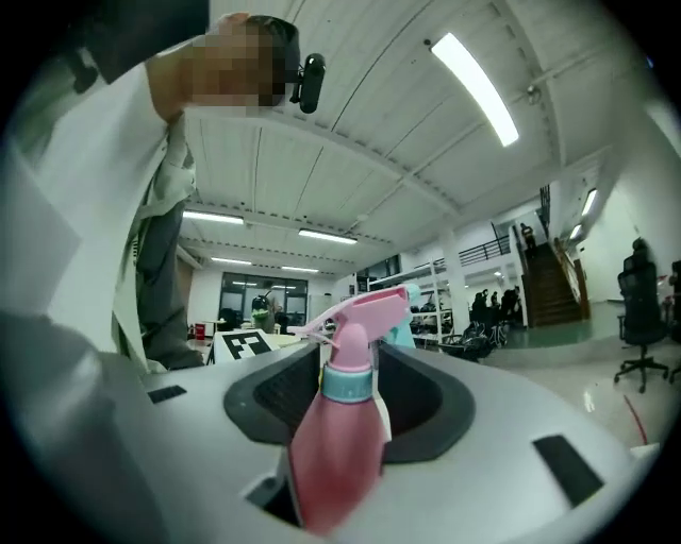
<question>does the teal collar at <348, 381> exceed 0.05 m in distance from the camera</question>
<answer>yes</answer>
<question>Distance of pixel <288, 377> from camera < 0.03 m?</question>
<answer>no</answer>
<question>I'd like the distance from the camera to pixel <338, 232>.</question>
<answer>Looking through the camera, pixel <338, 232> is about 3.32 m away.</answer>
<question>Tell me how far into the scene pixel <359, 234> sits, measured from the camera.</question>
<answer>Along the camera's viewing axis, pixel <359, 234> is 3.47 m out.</answer>
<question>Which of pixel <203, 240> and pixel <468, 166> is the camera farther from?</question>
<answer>Ranking pixel <203, 240> and pixel <468, 166> by depth, the farther comes out as pixel <203, 240>.</answer>
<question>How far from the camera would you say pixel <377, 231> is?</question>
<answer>The range from the camera to pixel <377, 231> is 3.32 m.</answer>
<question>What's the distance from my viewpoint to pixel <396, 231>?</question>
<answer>Looking through the camera, pixel <396, 231> is about 3.33 m away.</answer>
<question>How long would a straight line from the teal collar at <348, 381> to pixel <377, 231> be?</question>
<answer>The distance separating the teal collar at <348, 381> and pixel <377, 231> is roughly 3.41 m.</answer>
